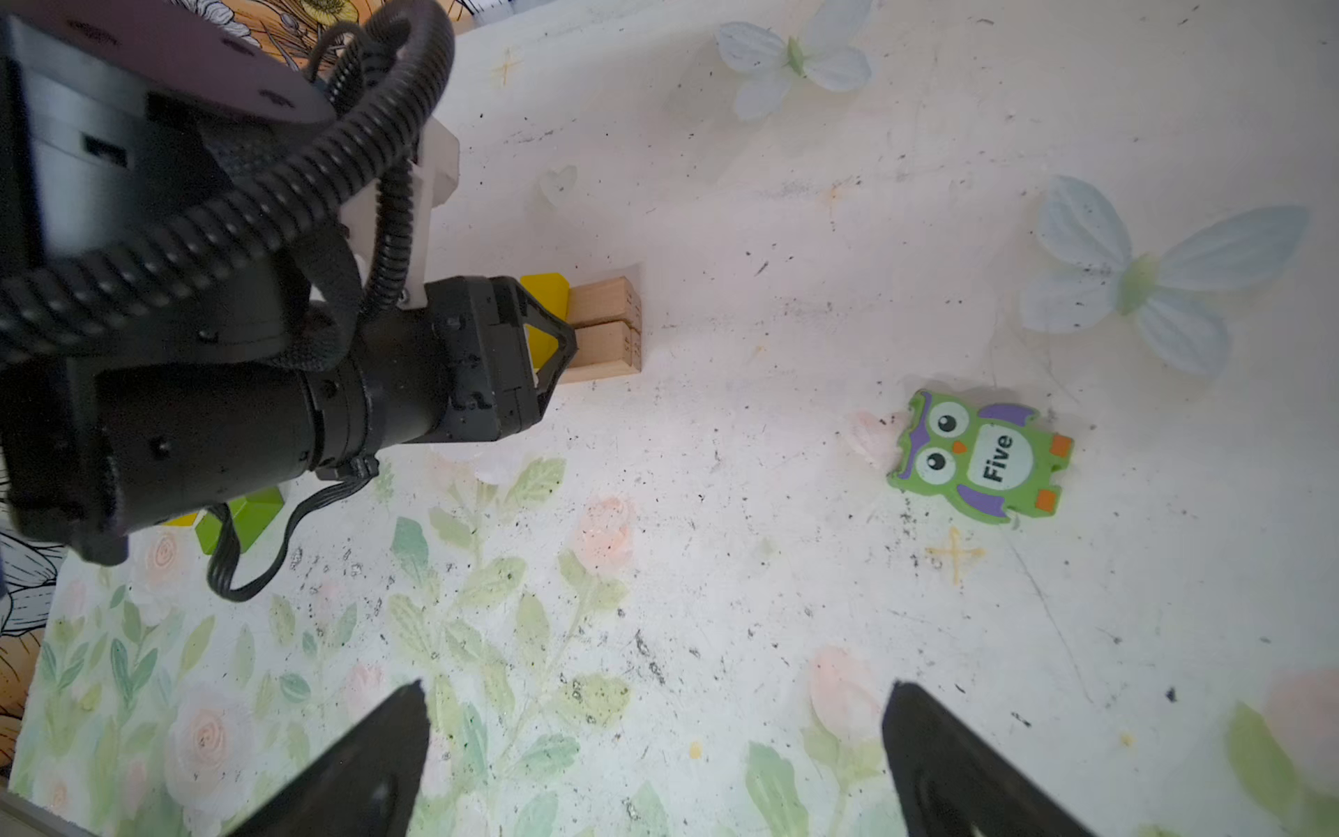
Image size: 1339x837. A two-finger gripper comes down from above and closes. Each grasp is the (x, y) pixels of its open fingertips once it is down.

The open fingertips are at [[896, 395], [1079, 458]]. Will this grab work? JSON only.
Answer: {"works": true}

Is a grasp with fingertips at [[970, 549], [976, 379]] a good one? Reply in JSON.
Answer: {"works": true}

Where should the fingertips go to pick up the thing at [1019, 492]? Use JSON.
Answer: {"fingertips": [[960, 539], [988, 386]]}

